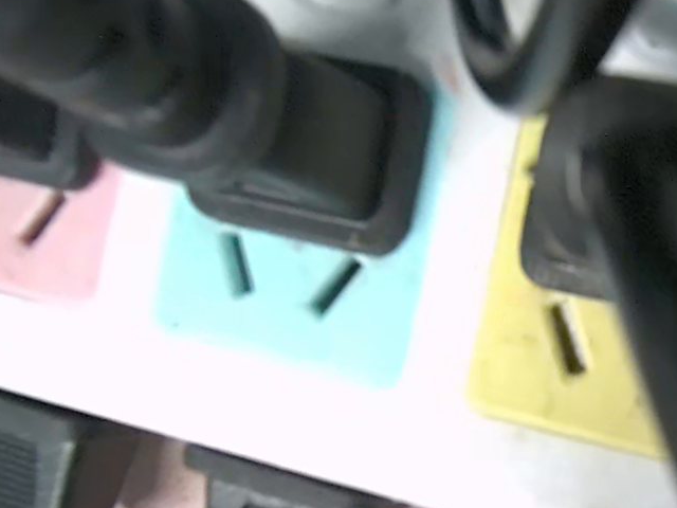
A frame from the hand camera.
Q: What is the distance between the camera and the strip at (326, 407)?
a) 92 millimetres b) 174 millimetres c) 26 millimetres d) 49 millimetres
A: a
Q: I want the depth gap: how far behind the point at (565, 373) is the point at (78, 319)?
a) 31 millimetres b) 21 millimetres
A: a
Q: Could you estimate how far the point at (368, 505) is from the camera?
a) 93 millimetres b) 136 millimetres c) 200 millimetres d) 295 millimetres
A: a
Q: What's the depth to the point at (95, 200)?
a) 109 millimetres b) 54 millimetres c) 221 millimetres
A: a
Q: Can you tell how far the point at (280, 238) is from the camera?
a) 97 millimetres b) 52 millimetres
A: a
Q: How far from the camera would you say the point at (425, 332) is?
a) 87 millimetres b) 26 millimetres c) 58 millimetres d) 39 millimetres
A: a
